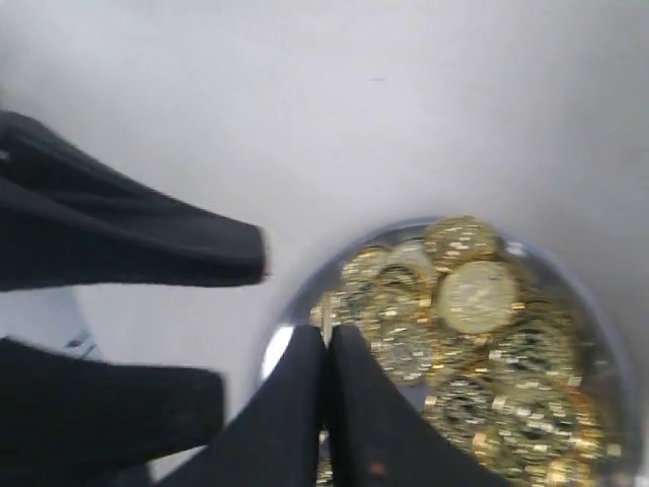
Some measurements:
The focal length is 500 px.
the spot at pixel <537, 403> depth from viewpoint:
200 mm
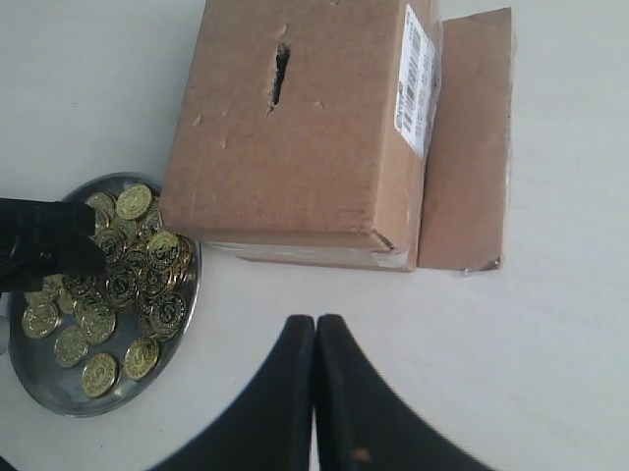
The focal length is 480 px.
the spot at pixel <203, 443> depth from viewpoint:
66 mm
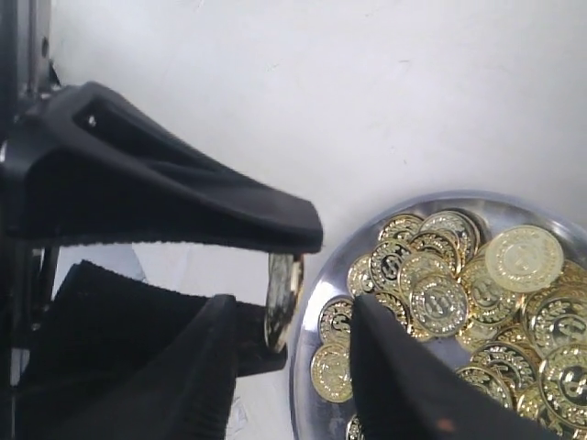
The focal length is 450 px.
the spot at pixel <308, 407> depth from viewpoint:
287 mm
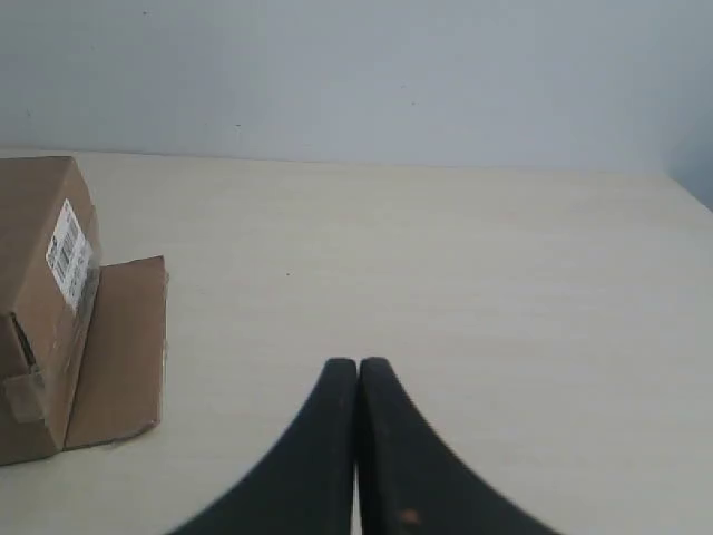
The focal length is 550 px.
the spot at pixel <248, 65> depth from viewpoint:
619 mm
